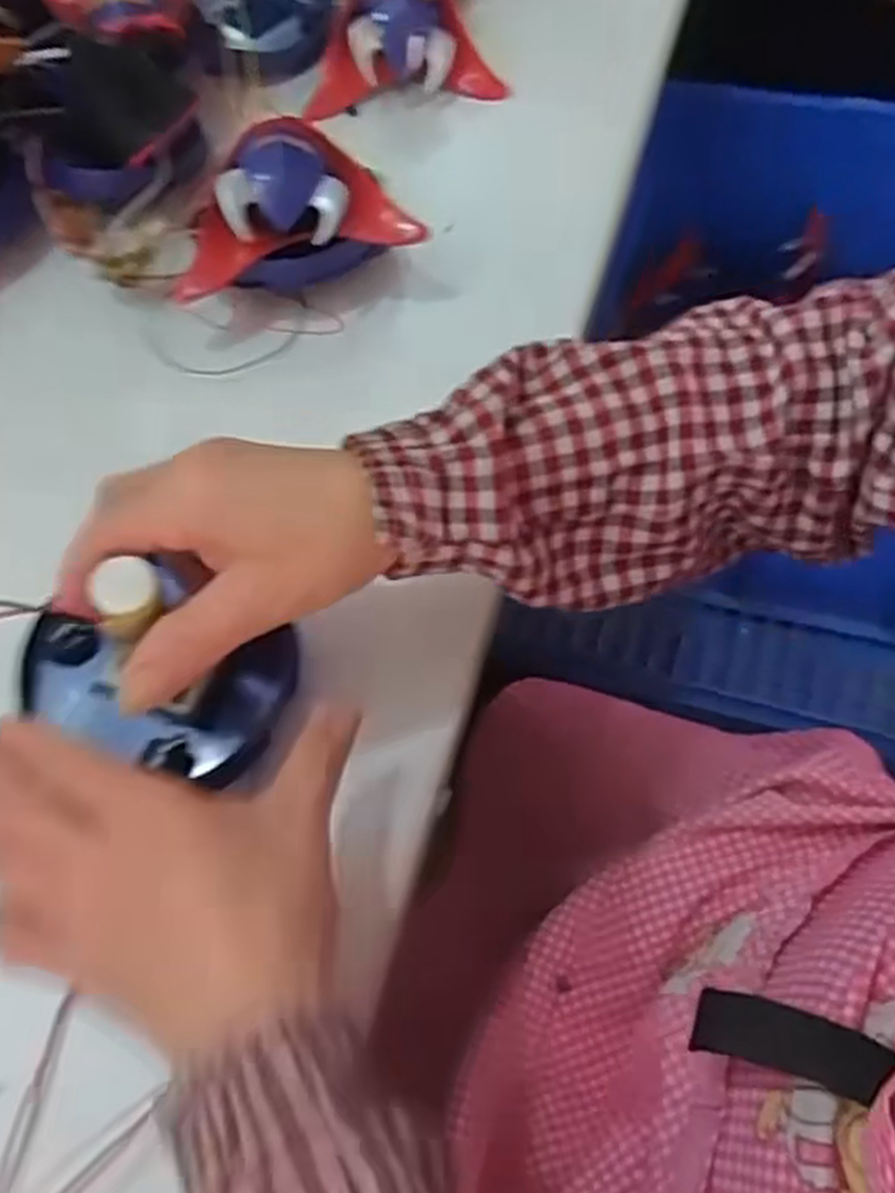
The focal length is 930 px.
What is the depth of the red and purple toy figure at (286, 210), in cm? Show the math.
Edges: (193, 231), (429, 231)
True size ≈ 12.6 cm
Size in the image = 429 − 193 = 236 px
Distance = focal length × true size / size in the image = 930 × 12.6 / 236 = 49.7 cm
